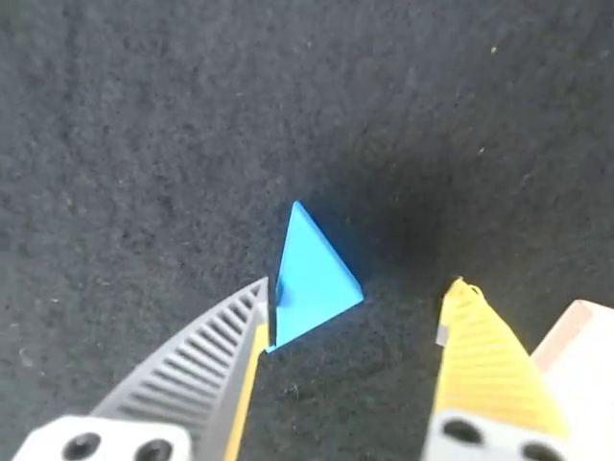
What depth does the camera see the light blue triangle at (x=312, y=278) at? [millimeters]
113 millimeters.
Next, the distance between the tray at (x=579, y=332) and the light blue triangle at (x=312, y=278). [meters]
0.080 meters.
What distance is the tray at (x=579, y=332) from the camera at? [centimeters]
12.5 centimeters.
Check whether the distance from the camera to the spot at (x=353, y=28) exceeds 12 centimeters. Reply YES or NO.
NO.
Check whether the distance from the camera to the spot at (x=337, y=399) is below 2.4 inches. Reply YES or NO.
NO.
